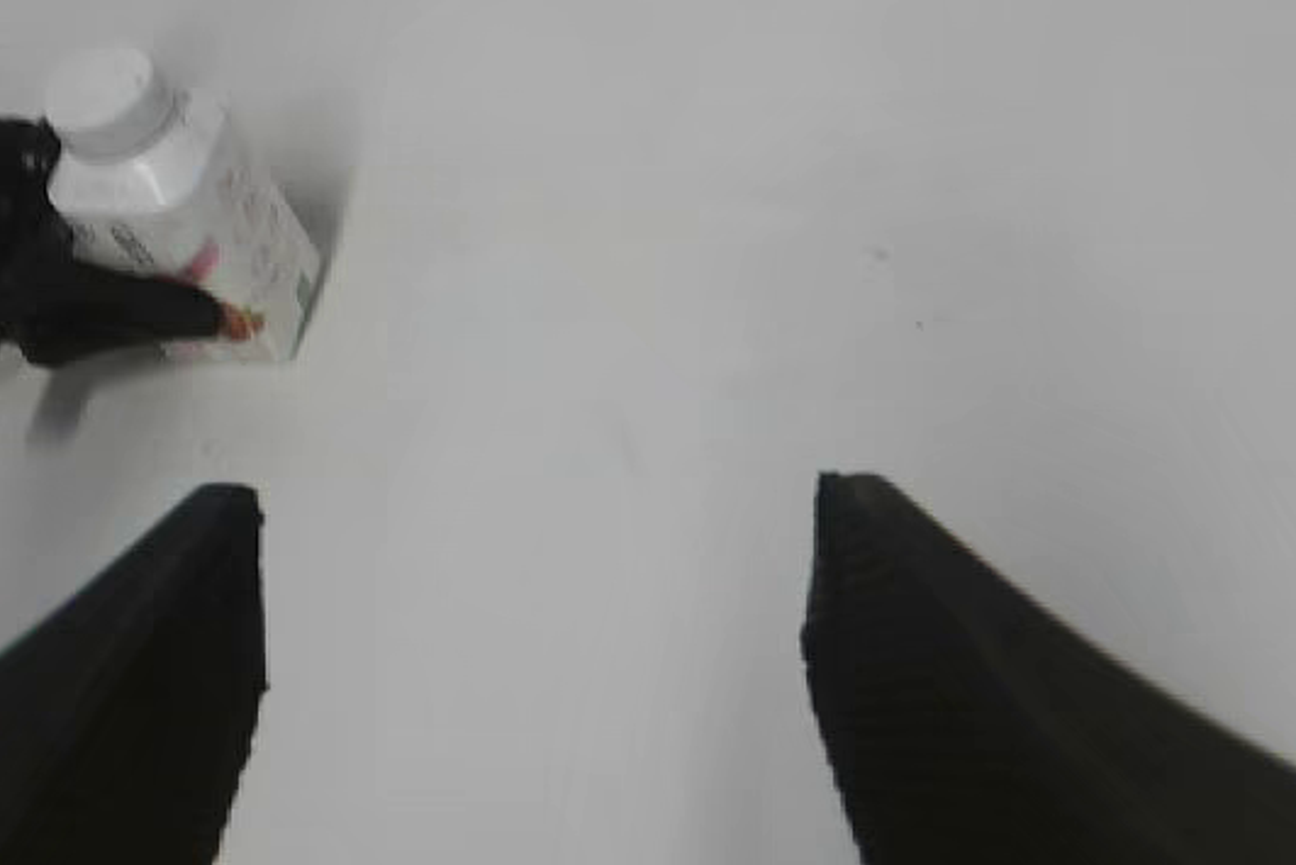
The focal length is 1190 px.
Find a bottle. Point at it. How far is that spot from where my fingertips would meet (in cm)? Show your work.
Where the fingertips would meet: at (537, 566), depth ≈ 12.1 cm
Bottle: at (196, 213), depth ≈ 40.7 cm
Forward = object depth - fingertip depth = 40.7 - 12.1 = 28.6 cm
Right of the fingertips ≈ -11.9 cm
Down from the fingertips ≈ -6.0 cm
Total distance = sqrt(forward^2 + right^2 + down^2) = sqrt(28.6^2 + (-11.9)^2 + (-6.0)^2) = 31.6 cm
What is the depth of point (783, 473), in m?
0.39
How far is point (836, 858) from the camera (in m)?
0.33
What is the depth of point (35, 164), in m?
0.44
